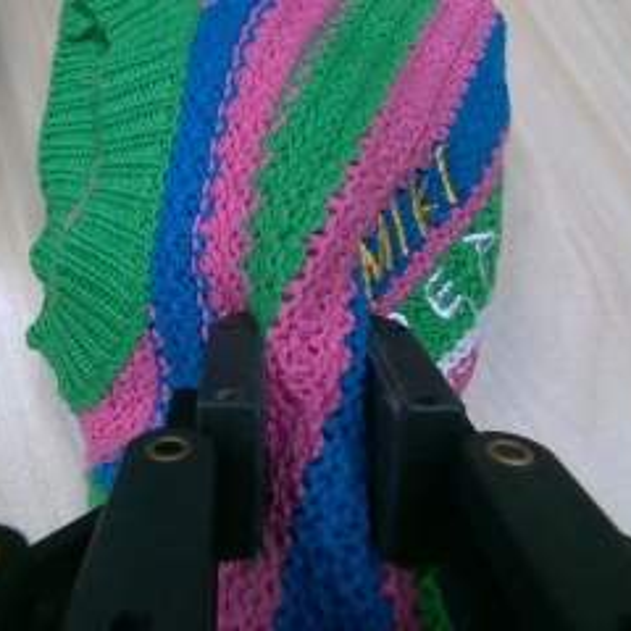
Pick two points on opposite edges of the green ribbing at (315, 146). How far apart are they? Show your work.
Physical size ≈ 1.3 cm
Opposite edges: (281, 129), (349, 164)
Size in pixels = √((349 − 281)² + (164 − 129)²) = 76 px
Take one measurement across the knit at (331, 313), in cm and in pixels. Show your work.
Physical size ≈ 8.7 cm
Opposite edges: (46, 304), (485, 318)
Size in pixels = √((485 − 46)² + (318 − 304)²) = 439 px
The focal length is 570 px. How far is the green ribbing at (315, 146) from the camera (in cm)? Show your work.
Distance = focal length × physical size ÷ size in pixels = 570 × 1.3 ÷ 76 = 9.8 cm
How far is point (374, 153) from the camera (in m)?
0.093
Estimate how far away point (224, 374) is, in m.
0.078
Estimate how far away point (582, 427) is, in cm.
15.1
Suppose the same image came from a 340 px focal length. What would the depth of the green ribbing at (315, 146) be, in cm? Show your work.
Distance = focal length × physical size ÷ size in pixels = 340 × 1.3 ÷ 76 = 5.8 cm
